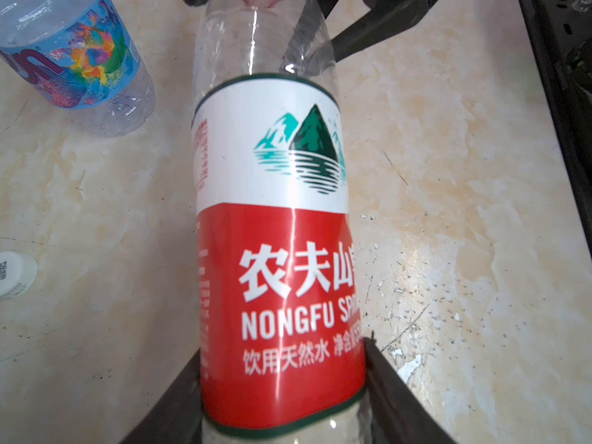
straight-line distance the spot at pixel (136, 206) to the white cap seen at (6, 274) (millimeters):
88
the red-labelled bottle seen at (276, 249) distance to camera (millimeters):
65
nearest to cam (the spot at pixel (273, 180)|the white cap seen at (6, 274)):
spot at pixel (273, 180)
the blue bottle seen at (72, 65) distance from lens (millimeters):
151
